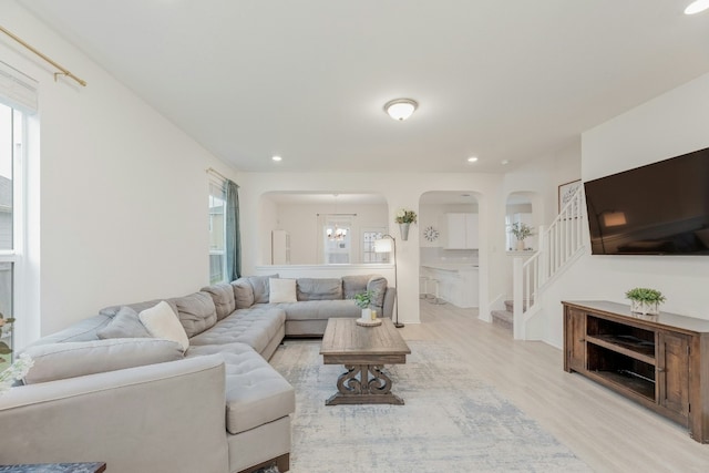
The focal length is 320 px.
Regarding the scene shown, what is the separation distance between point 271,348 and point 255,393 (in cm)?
193

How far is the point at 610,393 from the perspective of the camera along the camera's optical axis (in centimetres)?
278

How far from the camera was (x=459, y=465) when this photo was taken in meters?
1.84

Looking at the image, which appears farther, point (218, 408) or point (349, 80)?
point (349, 80)

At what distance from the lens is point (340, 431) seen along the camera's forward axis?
2205mm

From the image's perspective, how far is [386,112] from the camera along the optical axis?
10.3 ft

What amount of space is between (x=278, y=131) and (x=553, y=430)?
3.65 m

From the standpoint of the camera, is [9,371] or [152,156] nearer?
[9,371]

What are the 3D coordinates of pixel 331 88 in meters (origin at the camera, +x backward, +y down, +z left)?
(-2.67, -1.23, 0.19)

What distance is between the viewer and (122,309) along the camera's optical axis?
225 cm

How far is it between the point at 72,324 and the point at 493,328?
514cm

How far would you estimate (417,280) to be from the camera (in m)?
5.55

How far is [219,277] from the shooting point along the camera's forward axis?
495cm

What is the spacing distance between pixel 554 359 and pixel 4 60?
5.12 meters

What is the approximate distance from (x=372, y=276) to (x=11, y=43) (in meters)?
4.48

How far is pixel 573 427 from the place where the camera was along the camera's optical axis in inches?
88.8

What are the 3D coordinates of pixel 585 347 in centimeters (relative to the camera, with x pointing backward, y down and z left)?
(-306, 105, -219)

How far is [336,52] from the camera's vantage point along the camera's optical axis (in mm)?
2188

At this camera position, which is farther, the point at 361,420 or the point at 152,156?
the point at 152,156

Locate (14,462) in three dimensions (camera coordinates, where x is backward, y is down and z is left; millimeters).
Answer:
(-1216, 851, 1279)

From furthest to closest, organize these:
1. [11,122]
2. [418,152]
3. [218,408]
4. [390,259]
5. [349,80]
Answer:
1. [390,259]
2. [418,152]
3. [349,80]
4. [11,122]
5. [218,408]

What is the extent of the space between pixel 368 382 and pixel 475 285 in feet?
16.2

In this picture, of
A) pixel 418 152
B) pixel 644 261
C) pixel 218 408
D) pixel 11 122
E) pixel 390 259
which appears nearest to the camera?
pixel 218 408
